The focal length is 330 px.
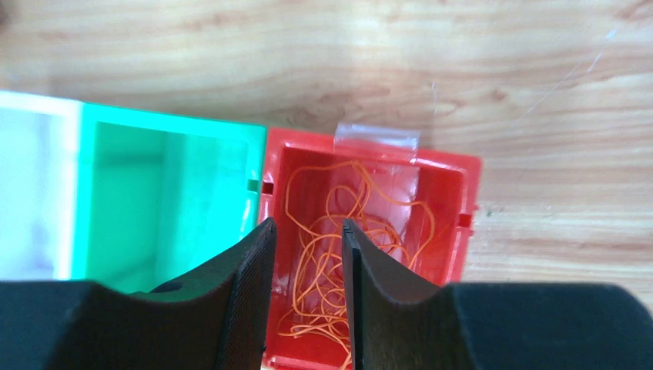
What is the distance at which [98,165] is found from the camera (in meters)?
0.21

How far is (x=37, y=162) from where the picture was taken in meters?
0.29

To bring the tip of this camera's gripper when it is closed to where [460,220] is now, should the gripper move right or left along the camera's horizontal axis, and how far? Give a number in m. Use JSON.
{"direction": "right", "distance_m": 0.080}

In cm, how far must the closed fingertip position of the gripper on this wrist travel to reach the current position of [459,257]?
9.0

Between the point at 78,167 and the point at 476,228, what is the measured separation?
0.916 ft

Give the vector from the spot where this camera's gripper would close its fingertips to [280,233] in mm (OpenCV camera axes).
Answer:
(-21, 12, 62)

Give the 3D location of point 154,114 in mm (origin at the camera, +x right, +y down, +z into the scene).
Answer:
(-101, -41, 197)

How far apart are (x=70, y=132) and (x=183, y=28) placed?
0.12 m

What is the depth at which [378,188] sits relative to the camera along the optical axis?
258mm

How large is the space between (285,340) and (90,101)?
0.860ft

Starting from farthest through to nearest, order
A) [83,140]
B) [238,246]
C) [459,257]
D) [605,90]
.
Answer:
[605,90] > [83,140] > [459,257] > [238,246]

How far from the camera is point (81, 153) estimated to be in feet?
0.68

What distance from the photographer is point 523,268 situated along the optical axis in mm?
251

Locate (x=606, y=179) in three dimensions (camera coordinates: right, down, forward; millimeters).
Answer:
(206, -3, 238)

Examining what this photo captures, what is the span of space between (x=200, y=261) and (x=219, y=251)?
0.80 inches

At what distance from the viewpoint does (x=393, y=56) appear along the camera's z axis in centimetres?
25.1

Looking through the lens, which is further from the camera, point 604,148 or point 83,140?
point 604,148

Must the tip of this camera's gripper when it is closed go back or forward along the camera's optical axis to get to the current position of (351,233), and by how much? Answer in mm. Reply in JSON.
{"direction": "back", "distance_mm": 27}

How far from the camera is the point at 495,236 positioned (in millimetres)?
252

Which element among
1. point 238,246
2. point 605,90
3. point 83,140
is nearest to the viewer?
point 238,246

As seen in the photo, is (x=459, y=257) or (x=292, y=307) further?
(x=292, y=307)

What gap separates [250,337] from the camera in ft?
0.30

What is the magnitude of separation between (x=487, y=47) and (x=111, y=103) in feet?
1.02

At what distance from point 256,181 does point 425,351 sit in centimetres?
16.2

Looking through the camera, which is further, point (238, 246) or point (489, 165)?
point (489, 165)

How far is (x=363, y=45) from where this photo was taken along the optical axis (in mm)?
253

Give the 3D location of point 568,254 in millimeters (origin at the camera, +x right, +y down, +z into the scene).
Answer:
(184, 54, 246)
